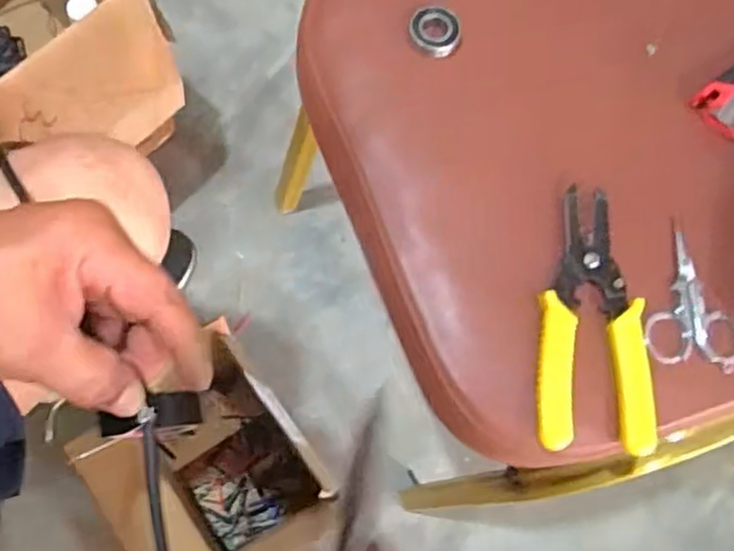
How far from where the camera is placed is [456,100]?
1.559 feet

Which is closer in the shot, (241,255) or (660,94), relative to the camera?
(660,94)

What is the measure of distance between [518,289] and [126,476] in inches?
19.39

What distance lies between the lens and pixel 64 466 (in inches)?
28.59

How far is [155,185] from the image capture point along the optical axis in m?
0.432

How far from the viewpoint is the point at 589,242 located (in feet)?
1.479

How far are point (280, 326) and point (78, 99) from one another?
365 mm

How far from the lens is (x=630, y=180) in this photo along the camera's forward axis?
18.82 inches

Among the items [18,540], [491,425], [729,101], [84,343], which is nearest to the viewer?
[84,343]

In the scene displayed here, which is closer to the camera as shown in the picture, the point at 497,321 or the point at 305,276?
the point at 497,321

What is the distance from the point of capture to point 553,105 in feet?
1.580

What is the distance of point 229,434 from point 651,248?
0.524m

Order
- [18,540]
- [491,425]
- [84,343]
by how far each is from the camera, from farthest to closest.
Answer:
[18,540], [491,425], [84,343]

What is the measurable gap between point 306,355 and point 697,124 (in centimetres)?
52.4

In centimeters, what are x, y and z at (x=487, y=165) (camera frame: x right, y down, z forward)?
(7.4, -6.8, 46.6)

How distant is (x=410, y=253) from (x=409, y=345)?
0.195ft

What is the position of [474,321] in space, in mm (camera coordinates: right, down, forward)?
(62, 28, 436)

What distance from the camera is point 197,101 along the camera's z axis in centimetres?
93.3

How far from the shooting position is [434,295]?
17.33 inches

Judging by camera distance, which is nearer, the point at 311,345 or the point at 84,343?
the point at 84,343

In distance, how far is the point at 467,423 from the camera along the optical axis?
439 mm

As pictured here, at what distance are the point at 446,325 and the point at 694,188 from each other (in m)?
0.185

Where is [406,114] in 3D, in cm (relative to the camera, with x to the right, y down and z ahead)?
(2.3, -10.3, 47.2)
